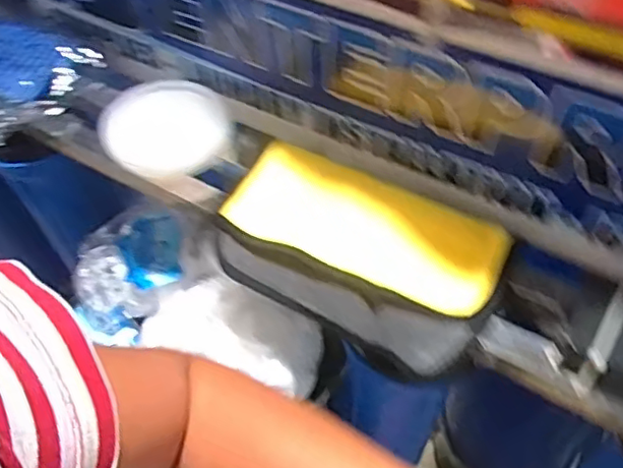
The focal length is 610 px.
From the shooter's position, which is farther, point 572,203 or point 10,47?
point 10,47

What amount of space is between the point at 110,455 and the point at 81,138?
15.30 inches

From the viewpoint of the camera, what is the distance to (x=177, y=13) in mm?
559

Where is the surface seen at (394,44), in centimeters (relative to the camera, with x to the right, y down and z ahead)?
(6.0, -13.7, 44.5)

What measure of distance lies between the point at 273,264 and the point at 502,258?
0.176 meters

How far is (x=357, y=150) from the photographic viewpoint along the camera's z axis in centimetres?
55.1

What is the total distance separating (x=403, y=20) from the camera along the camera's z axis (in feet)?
1.388

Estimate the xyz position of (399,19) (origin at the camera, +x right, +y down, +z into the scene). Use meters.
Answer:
(0.061, -0.148, 0.426)

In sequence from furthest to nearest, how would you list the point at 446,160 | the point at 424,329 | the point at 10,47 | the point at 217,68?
1. the point at 10,47
2. the point at 217,68
3. the point at 446,160
4. the point at 424,329

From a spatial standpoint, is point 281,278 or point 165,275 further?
point 165,275

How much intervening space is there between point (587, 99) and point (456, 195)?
0.145 meters

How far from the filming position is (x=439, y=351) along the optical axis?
17.69 inches

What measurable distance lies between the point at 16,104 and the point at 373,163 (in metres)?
0.355

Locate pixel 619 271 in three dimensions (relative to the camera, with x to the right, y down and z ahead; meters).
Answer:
(0.238, 0.029, 0.483)

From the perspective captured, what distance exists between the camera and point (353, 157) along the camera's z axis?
1.829ft

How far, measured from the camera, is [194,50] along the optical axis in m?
0.585

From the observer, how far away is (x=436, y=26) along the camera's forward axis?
40.3 cm

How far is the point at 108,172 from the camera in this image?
0.577 metres

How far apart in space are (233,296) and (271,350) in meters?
0.064

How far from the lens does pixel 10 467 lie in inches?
9.16

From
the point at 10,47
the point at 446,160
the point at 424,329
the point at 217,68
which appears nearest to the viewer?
the point at 424,329

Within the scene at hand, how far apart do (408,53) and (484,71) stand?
5.6 cm

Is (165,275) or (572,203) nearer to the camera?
(572,203)
